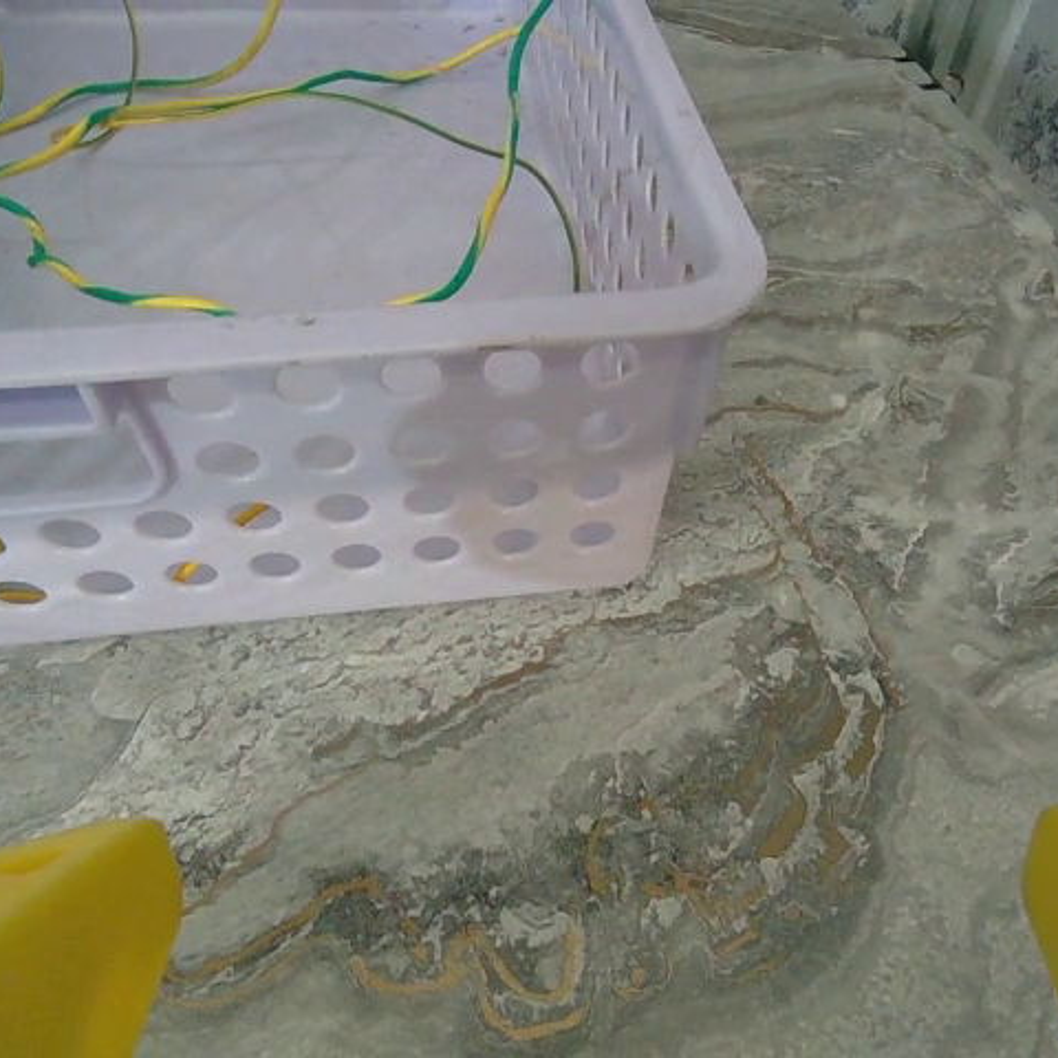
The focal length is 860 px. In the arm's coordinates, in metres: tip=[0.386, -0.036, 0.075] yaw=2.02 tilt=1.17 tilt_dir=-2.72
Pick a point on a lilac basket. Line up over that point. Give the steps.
Lilac basket: pixel (327, 463)
Spot straight below the gripper: (586, 995)
Offset right in the picture ≈ -0.041 m
Offset up in the picture ≈ 0.060 m
Picture right, in the arm's axes = (cos(yaw), sin(yaw)) = (cos(2.02), sin(2.02)) = (-0.434, 0.901)
Picture up, in the arm's axes = (-sin(yaw), cos(yaw)) = (-0.901, -0.434)
Move = offset right * picture right + offset up * picture up = -0.041 * (-0.434, 0.901) + 0.060 * (-0.901, -0.434) = (-0.036, -0.063) m
New position = tip + move = (0.386, -0.036) + (-0.036, -0.063) = (0.350, -0.099) m
Distance to move = sqrt((-0.036)^2 + (-0.063)^2) = 0.073 m
Lined up before moving (within 0.02 m)? 0.073 >= 0.02, so no
